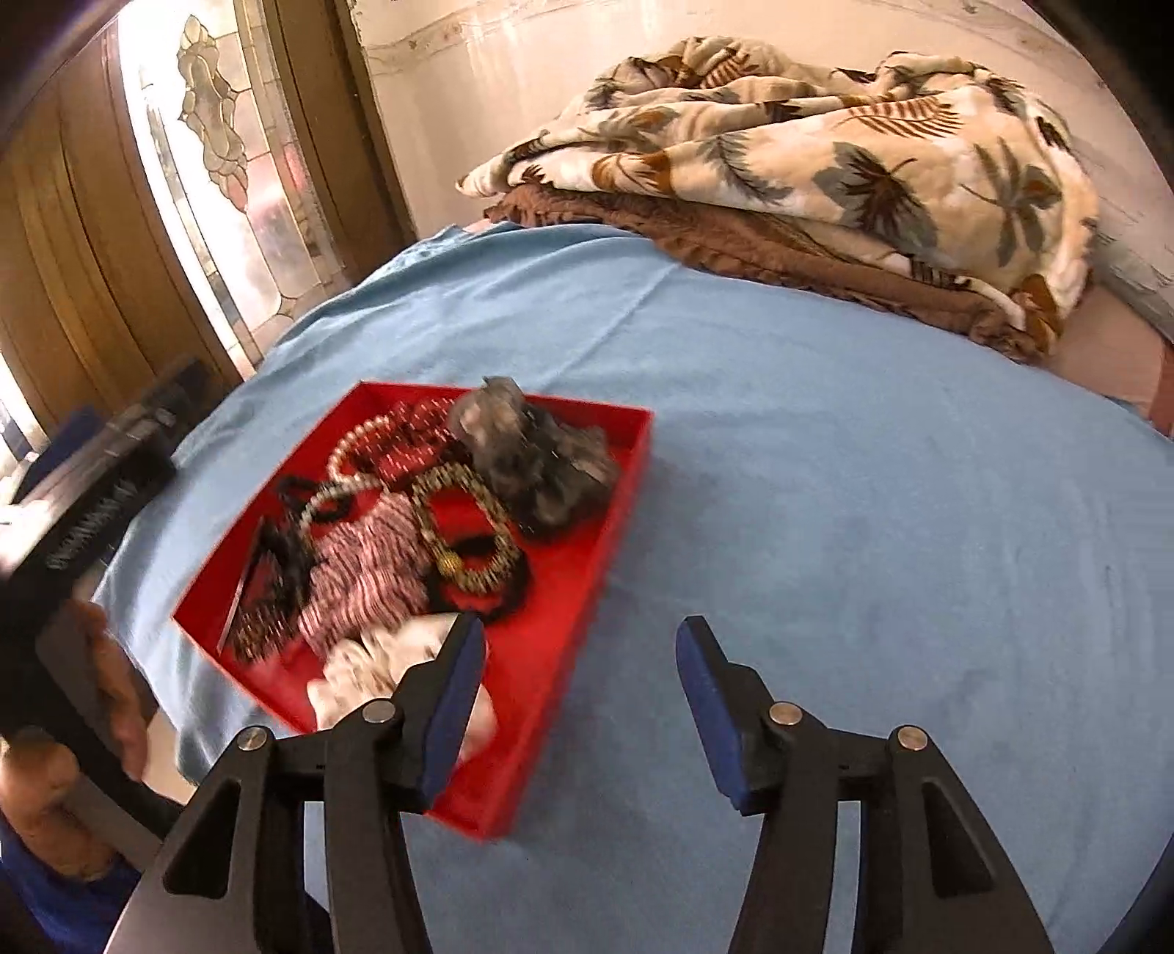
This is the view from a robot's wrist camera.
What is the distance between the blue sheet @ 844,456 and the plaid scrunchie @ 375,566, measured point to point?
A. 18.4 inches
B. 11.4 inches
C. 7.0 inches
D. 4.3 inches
B
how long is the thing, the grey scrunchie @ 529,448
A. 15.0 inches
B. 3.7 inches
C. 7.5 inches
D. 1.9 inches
B
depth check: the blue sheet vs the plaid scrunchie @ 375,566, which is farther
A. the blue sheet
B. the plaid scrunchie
A
